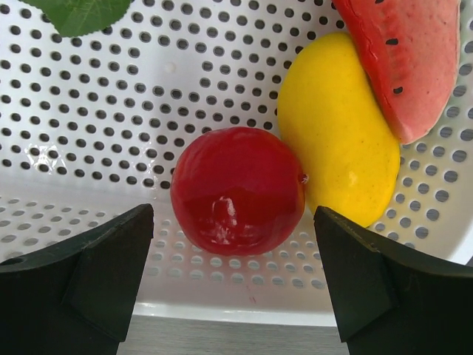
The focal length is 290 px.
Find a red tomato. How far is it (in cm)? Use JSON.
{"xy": [239, 203], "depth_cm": 14.4}
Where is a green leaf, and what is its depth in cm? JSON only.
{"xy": [75, 18], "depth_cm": 17.2}
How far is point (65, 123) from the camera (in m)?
0.19
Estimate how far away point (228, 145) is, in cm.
15.1
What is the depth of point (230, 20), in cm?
18.5
